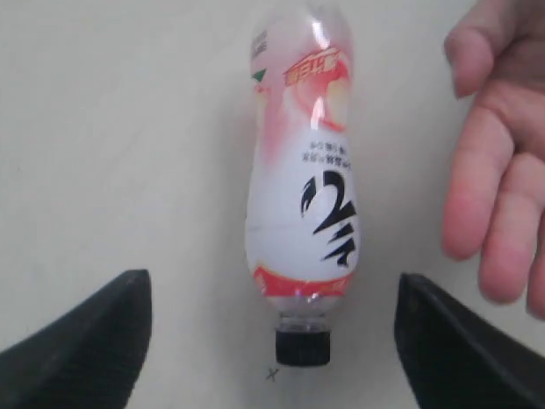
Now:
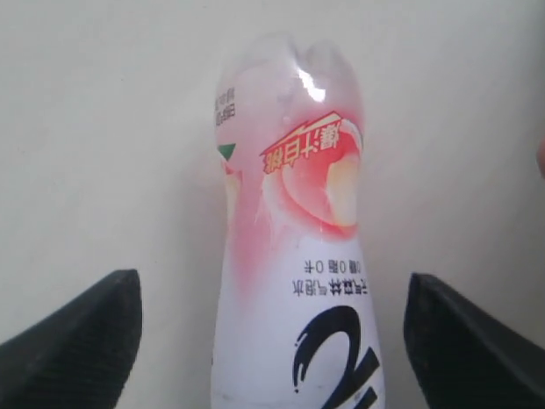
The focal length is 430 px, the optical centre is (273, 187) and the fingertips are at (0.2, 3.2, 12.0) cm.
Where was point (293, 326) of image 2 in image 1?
[301, 179]
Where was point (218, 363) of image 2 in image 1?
[250, 210]
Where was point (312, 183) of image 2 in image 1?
[317, 93]
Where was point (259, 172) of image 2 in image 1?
[281, 86]
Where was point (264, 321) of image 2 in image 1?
[282, 177]
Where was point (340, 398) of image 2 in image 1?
[330, 222]
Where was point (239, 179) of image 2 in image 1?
[267, 93]
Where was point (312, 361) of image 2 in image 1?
[313, 199]
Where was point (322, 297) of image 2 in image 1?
[321, 164]
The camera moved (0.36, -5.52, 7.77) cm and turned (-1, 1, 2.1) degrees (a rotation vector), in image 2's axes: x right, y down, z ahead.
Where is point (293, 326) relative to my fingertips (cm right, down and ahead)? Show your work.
Match in image 1: (301, 179)
Lens distortion: small
Corrected for the turn = (301, 179) rotated by (1, -1, -2.1) degrees = (293, 171)
Disparity in y = 171 - 326 = -155 px
Pixels from centre = 171 - 187 = -16 px
Depth = (focal length * move down - pixels from centre * move ahead) / disparity = (430 * (-5.52) - (-16) * 7.77) / (-155) = (-2373.6 - (-124.32)) / (-155) = -2249.28 / (-155) = 14.5 cm
Right of the camera = (x - centre x) * depth / focal length = (293 - 273) * 14.5 / 430 = 0.7 cm
Down from the camera = (y - centre y) * depth / focal length = (326 - 187) * 14.5 / 430 = 4.7 cm
Offset = (right, down, depth) - fingertips = (0.7, 4.7, 14.5) - (0.2, 3.2, 12.0) = (0.5, 1.5, 2.5) cm
If I closed now, would that point be between the fingertips? no
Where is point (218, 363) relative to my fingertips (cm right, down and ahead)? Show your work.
Match in image 1: (250, 210)
Lens distortion: small
Corrected for the turn = (250, 210) rotated by (1, -1, -2.1) degrees = (243, 203)
Disparity in y = 203 - 363 = -160 px
Pixels from centre = 203 - 187 = 16 px
Depth = (focal length * move down - pixels from centre * move ahead) / disparity = (430 * (-5.52) - 16 * 7.77) / (-160) = (-2373.6 - 124.32) / (-160) = -2497.92 / (-160) = 15.6 cm
Right of the camera = (x - centre x) * depth / focal length = (218 - 273) * 15.6 / 430 = -2.0 cm
Down from the camera = (y - centre y) * depth / focal length = (363 - 187) * 15.6 / 430 = 6.4 cm
Offset = (right, down, depth) - fingertips = (-2.0, 6.4, 15.6) - (0.2, 3.2, 12.0) = (-2.2, 3.2, 3.6) cm
If I closed now, would that point be between the fingertips? no
